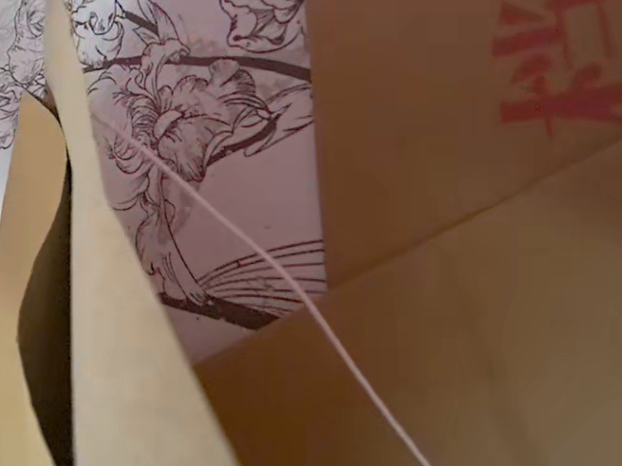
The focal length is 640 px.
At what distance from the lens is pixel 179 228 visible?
261mm

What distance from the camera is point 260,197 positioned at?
9.69 inches

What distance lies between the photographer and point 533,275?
20.6cm

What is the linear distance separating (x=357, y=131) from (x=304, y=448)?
0.098 meters

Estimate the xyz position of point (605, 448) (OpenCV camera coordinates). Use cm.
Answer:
(6.5, 4.7, 19.7)

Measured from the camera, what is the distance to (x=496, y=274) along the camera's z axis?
21.0cm

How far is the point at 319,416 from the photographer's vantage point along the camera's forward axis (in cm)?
22.8

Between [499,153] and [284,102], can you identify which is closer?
[499,153]

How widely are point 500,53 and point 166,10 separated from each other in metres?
0.135

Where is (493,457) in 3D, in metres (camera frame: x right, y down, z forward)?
(0.043, 0.054, 0.208)

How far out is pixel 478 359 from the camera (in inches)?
8.27

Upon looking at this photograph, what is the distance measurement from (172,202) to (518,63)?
12.8 cm

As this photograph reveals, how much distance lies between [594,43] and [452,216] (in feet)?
0.182

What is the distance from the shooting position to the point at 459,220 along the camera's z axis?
0.704 feet

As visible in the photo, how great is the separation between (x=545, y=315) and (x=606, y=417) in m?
0.024

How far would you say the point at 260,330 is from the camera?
24.0cm

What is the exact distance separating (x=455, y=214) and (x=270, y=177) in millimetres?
63

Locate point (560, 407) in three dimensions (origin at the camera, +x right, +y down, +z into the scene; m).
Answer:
(0.057, 0.039, 0.202)

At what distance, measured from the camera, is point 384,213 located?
224 mm
